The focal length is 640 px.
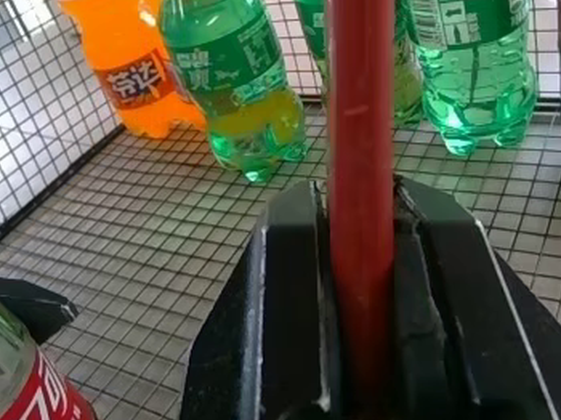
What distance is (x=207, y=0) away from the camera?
33.7 cm

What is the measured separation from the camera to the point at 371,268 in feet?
0.221

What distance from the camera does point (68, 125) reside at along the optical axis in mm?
512

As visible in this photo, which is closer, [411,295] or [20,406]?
[411,295]

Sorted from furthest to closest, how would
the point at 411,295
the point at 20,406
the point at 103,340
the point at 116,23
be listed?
the point at 116,23, the point at 103,340, the point at 20,406, the point at 411,295

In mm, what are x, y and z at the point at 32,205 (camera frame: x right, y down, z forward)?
(-170, -3, 439)

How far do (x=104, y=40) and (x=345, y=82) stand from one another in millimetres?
389

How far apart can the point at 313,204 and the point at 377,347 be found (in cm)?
2.0

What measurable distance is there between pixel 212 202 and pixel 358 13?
1.095 feet

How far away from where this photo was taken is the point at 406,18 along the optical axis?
31.6cm

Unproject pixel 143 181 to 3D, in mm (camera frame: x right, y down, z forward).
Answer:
(-92, -19, 430)

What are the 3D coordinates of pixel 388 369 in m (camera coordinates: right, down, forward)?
(0.012, 0.017, 0.069)

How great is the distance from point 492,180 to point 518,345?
0.292m

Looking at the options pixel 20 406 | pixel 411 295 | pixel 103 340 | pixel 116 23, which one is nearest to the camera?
pixel 411 295

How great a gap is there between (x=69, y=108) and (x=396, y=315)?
50.8 centimetres

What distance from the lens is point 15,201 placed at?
1.482 ft

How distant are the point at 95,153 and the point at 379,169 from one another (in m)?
0.438

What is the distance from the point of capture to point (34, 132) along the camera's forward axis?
517mm

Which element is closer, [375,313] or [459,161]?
[375,313]

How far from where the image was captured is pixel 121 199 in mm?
422

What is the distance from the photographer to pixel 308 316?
0.065 metres

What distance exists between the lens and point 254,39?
34.5 centimetres

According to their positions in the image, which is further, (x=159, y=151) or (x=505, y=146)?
(x=159, y=151)
